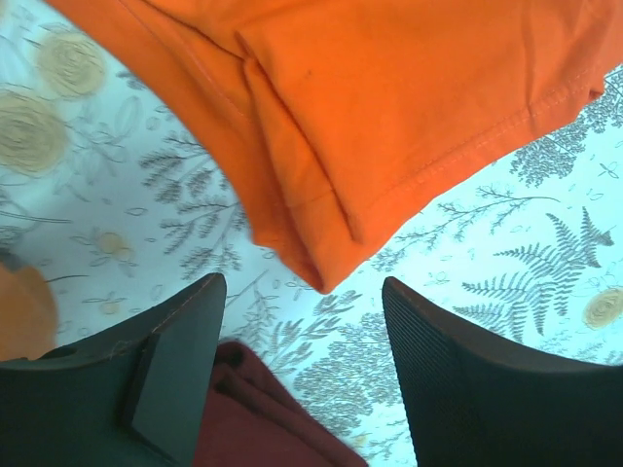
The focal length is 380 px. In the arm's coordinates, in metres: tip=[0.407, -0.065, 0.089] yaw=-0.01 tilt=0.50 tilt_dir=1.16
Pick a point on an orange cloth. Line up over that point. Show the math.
Orange cloth: pixel (341, 112)
Spot straight below the gripper: (276, 222)
Error right in the picture ≈ 0.028 m
Error up in the picture ≈ 0.059 m
Picture right, in the arm's axes = (cos(yaw), sin(yaw)) = (cos(-0.01), sin(-0.01)) = (1.000, -0.010)
Picture up, in the arm's axes = (-sin(yaw), cos(yaw)) = (0.010, 1.000)
Move = error right × picture right + error up × picture up = 0.028 × (1.000, -0.010) + 0.059 × (0.010, 1.000) = (0.029, 0.059) m
Goal = tip + move = (0.407, -0.065) + (0.029, 0.059) = (0.436, -0.006) m
Distance to move = √(0.029² + 0.059²) = 0.066 m
Lined up before the move (within 0.02 m)? 0.066 ≥ 0.02, so no
